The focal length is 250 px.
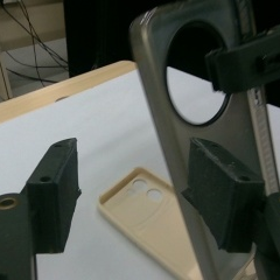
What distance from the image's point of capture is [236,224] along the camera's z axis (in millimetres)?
69

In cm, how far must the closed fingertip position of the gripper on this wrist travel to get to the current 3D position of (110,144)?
25.1

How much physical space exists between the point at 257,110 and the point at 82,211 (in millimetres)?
195

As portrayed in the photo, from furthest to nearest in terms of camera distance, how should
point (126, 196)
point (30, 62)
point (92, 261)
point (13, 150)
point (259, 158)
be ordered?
point (30, 62), point (13, 150), point (126, 196), point (92, 261), point (259, 158)

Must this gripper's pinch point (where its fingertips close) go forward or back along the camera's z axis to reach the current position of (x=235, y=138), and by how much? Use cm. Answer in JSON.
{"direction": "forward", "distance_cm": 4.2}

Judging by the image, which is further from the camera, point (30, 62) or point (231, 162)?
point (30, 62)

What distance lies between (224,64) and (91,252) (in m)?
0.19

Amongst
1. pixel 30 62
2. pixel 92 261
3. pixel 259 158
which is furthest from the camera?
pixel 30 62

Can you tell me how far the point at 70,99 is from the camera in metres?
0.45

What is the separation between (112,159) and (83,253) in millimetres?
134

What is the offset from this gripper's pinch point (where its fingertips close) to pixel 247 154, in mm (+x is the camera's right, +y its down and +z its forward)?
(66, 2, 48)

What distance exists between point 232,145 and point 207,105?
329mm

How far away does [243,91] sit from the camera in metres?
0.15

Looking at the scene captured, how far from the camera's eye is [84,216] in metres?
0.26

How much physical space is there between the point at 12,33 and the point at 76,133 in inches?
56.42

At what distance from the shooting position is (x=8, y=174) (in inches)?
11.51

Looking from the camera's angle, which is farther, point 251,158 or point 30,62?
point 30,62

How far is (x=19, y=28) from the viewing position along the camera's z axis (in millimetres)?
1470

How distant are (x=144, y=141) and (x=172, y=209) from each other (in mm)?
122

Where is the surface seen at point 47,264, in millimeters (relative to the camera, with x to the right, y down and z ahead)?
(-83, 111, 216)

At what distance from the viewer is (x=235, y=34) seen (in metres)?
0.14

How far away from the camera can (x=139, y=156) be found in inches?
13.53

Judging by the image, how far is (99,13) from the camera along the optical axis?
1320 mm

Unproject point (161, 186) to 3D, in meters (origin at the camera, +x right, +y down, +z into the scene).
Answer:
(0.024, 0.054, 0.301)

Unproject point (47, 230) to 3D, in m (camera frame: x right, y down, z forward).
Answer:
(-0.026, 0.026, 0.069)

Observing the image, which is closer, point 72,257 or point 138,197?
point 72,257

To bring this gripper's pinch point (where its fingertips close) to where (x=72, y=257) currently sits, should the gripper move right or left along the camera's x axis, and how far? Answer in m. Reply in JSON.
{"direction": "left", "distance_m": 0.060}
